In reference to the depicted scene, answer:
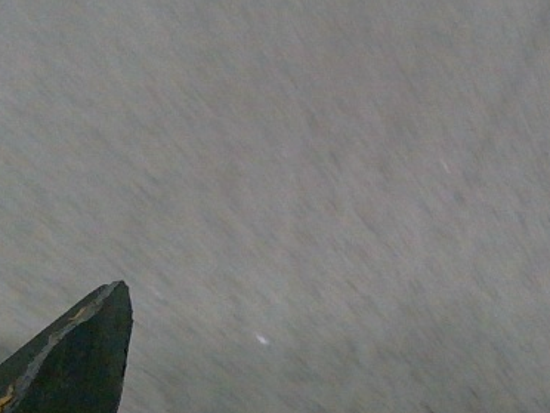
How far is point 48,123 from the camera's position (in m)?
0.344

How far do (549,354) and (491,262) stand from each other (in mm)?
52

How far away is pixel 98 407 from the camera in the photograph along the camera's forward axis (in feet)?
0.299

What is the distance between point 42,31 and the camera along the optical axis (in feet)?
1.294

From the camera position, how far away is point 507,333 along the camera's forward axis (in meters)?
0.276

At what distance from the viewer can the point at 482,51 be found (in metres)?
0.403

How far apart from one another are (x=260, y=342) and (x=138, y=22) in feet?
0.809

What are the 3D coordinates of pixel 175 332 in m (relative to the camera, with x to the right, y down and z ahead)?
(-0.044, 0.056, 0.272)

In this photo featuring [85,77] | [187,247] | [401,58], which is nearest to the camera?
[187,247]

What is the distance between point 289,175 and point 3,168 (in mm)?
153

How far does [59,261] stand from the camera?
0.290m

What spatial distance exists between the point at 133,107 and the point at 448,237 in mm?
197

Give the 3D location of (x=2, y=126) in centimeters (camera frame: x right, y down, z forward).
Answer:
(-15.4, -4.6, 34.1)

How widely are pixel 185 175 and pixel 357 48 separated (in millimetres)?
158

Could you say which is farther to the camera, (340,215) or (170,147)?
(170,147)

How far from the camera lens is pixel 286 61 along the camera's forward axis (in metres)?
0.387

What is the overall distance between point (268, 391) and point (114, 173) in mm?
144

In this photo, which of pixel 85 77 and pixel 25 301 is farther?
pixel 85 77

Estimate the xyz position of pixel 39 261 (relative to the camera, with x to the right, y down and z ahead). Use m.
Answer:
(-0.112, 0.026, 0.290)

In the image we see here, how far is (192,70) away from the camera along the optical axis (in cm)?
37.7

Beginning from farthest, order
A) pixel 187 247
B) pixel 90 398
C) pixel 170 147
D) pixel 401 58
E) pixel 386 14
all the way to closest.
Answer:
1. pixel 386 14
2. pixel 401 58
3. pixel 170 147
4. pixel 187 247
5. pixel 90 398

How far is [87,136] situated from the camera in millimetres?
339

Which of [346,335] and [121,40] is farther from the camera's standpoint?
[121,40]
